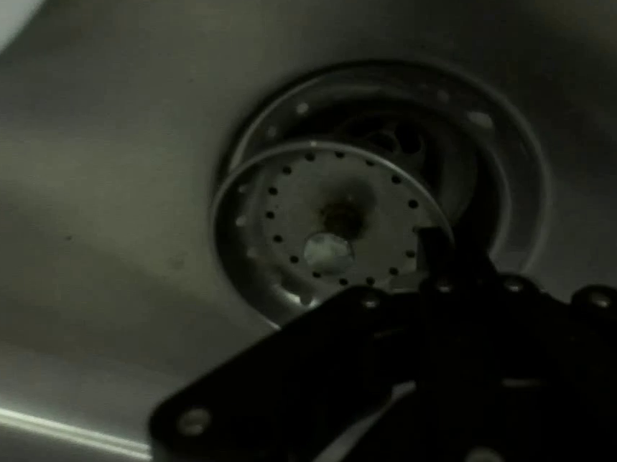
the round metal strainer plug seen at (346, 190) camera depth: 168 millimetres
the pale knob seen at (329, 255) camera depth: 176 millimetres
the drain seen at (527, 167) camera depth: 179 millimetres
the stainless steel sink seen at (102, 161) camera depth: 185 millimetres
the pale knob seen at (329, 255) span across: 17 millimetres
